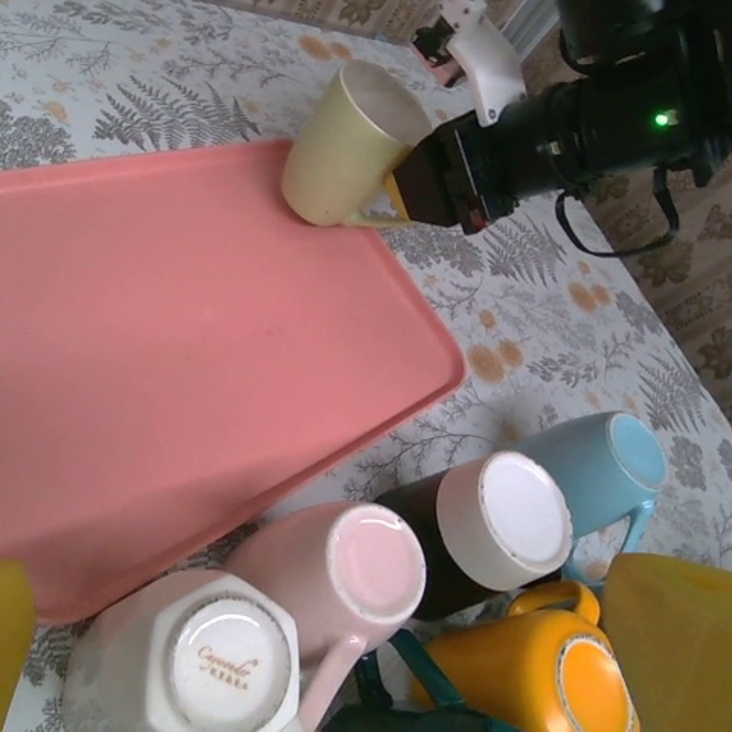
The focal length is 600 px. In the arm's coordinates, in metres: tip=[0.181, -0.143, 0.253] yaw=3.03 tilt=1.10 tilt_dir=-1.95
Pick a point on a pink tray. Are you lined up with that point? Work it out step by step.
Pink tray: at (118, 336)
Where the gripper would land if it went straight down: (122, 677)
Offset right in the picture ≈ -0.016 m
Offset up in the picture ≈ 0.198 m
Picture right, in the arm's axes = (cos(yaw), sin(yaw)) = (cos(3.03), sin(3.03)) = (-0.994, 0.111)
Picture up, in the arm's axes = (-sin(yaw), cos(yaw)) = (-0.111, -0.994)
Move = offset right × picture right + offset up × picture up = -0.016 × (-0.994, 0.111) + 0.198 × (-0.111, -0.994) = (-0.006, -0.199) m
New position = tip + move = (0.181, -0.143) + (-0.006, -0.199) = (0.175, -0.342) m
Distance to move = √((-0.006)² + (-0.199)²) = 0.199 m
Lined up (within 0.02 m)? 0.199 ≥ 0.02, so no
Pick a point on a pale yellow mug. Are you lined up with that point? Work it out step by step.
Pale yellow mug: at (342, 147)
Where the gripper would land if it went straight down: (122, 677)
Offset right in the picture ≈ 0.103 m
Offset up in the picture ≈ 0.351 m
Picture right, in the arm's axes = (cos(yaw), sin(yaw)) = (cos(3.03), sin(3.03)) = (-0.994, 0.111)
Picture up, in the arm's axes = (-sin(yaw), cos(yaw)) = (-0.111, -0.994)
Move = offset right × picture right + offset up × picture up = 0.103 × (-0.994, 0.111) + 0.351 × (-0.111, -0.994) = (-0.141, -0.337) m
New position = tip + move = (0.181, -0.143) + (-0.141, -0.337) = (0.040, -0.480) m
Distance to move = √((-0.141)² + (-0.337)²) = 0.365 m
Lined up (within 0.02 m)? 0.365 ≥ 0.02, so no
